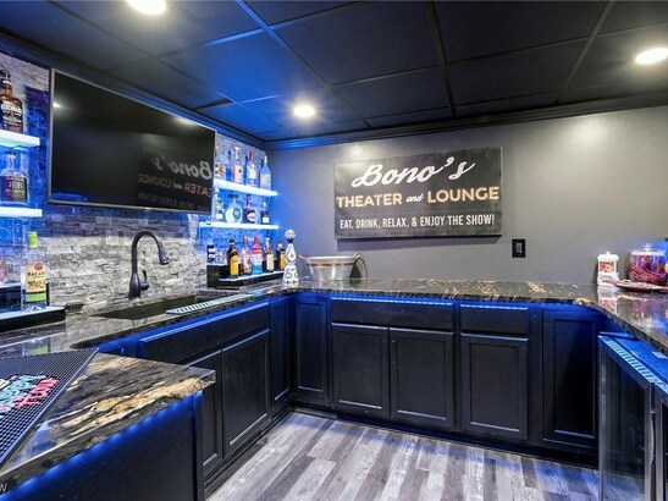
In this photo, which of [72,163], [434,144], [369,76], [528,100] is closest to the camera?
[72,163]

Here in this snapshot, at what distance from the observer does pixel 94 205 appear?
1904 millimetres

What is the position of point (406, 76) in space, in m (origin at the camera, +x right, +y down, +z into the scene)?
(0.43, -1.03, 2.13)

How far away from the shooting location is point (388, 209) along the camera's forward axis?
313 centimetres

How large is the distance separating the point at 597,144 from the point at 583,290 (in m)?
1.07

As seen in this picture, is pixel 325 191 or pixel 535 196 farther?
pixel 325 191

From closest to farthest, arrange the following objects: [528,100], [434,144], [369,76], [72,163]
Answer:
[72,163] → [369,76] → [528,100] → [434,144]

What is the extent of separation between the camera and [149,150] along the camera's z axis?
218cm

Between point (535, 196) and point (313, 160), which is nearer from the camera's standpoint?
point (535, 196)

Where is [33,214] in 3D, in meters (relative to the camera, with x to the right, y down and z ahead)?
(-1.37, -0.16, 1.63)

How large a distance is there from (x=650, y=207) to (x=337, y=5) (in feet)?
8.11

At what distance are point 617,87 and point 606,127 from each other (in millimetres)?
320

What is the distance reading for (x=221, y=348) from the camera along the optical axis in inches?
78.4

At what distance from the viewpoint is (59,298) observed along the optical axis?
6.14 ft

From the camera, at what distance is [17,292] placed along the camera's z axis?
1604 mm

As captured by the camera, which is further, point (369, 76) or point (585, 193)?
point (585, 193)

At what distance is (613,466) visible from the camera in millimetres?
1491

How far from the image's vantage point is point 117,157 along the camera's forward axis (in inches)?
78.7

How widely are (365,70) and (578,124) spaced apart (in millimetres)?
1691

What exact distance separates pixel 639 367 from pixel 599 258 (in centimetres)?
158

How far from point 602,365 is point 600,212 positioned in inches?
56.6

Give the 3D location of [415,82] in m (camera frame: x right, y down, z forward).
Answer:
(0.51, -1.04, 2.22)

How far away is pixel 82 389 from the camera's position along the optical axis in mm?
834
